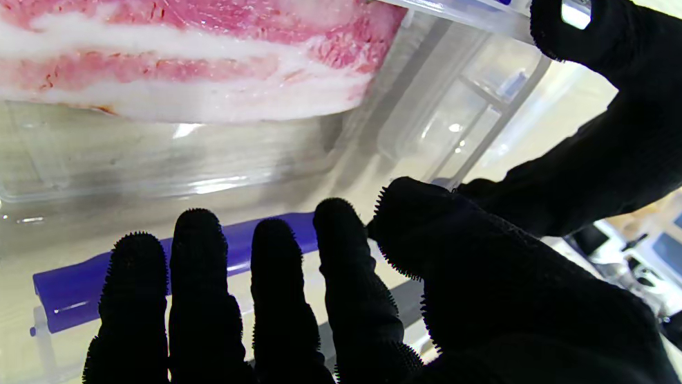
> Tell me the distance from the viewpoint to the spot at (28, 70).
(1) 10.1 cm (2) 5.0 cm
1
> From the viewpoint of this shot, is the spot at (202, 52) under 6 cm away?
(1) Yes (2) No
2
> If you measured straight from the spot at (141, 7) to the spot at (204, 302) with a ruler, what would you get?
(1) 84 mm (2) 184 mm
1
